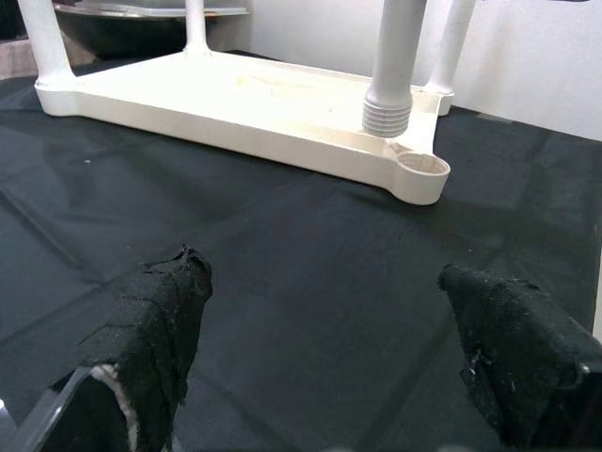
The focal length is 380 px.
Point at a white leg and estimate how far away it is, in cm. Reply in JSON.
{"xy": [55, 71], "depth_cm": 46.5}
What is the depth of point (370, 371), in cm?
20.5
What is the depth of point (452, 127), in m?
0.577
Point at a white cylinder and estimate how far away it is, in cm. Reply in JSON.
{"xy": [388, 103], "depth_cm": 35.6}
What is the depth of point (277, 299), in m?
0.245
